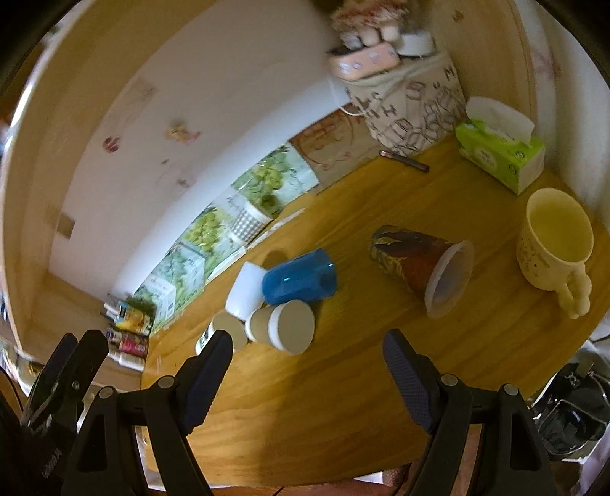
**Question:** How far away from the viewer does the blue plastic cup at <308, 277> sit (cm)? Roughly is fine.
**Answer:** about 31 cm

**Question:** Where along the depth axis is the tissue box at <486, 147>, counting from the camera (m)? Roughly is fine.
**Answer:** about 0.23 m

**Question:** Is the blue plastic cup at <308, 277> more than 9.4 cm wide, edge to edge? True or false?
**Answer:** false

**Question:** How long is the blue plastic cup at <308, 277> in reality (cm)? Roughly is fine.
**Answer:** about 11 cm

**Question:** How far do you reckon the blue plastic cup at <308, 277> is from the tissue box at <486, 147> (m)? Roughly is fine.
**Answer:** about 0.32 m

